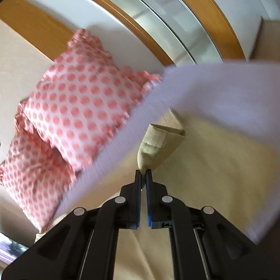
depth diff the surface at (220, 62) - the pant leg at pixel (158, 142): 4.7 inches
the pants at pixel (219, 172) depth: 5.3 inches
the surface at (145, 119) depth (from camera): 13.2 inches
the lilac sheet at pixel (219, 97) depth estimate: 7.9 inches
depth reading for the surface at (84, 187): 14.2 inches
